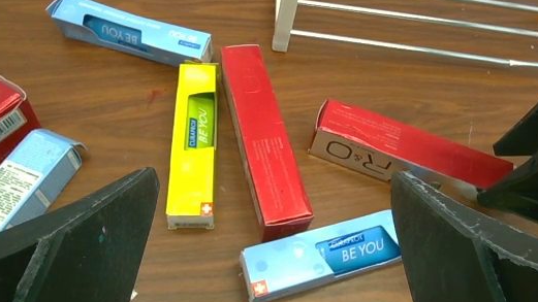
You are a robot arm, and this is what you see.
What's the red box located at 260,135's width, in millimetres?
42 millimeters
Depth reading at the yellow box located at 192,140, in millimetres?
354 millimeters
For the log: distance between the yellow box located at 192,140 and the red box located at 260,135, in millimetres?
61 millimeters
